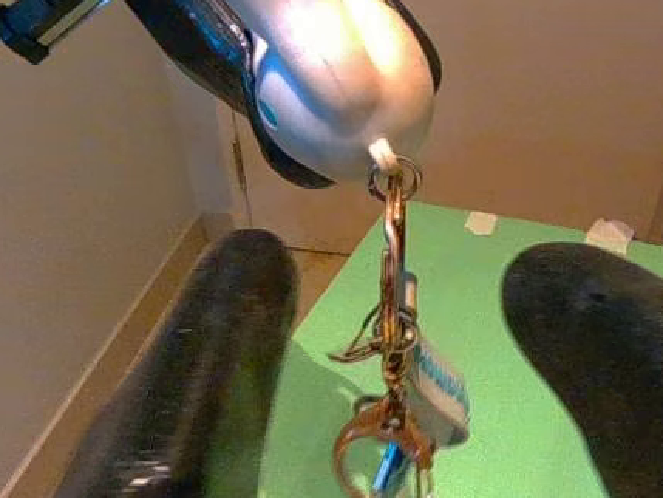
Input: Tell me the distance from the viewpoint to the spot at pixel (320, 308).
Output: Approximately 55.3 cm.
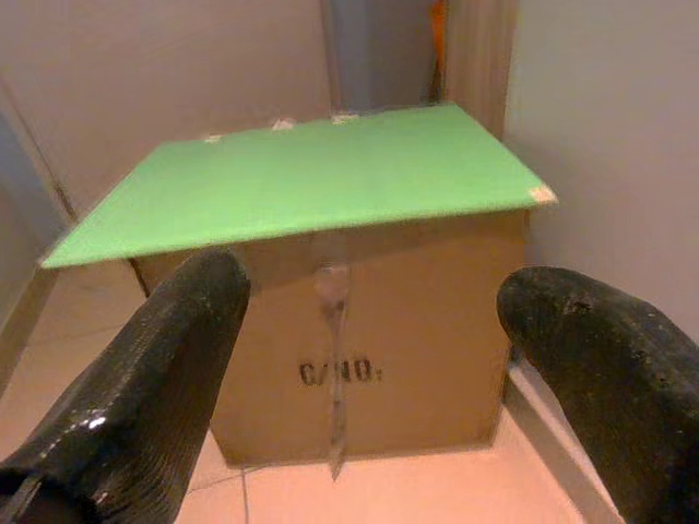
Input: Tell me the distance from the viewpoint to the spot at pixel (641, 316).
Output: Approximately 6.9 cm.
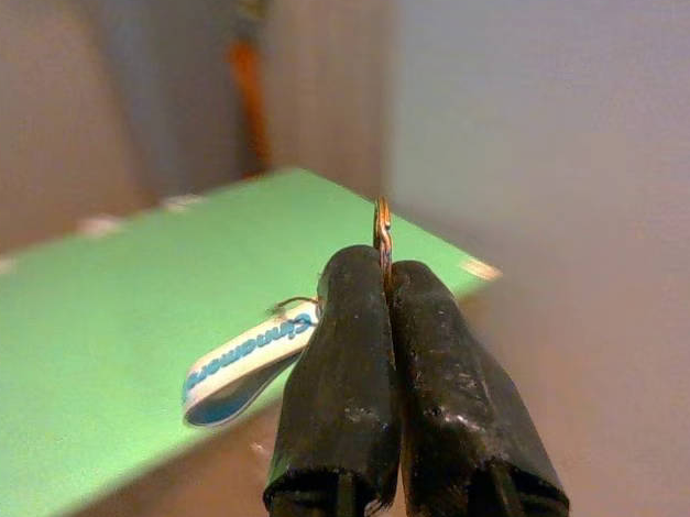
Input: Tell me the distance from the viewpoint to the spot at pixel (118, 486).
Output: Approximately 28.8 cm.
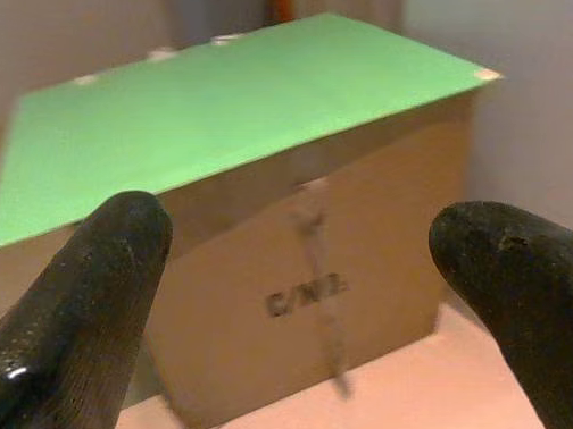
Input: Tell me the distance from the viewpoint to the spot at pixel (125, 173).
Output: Approximately 46.8 cm.
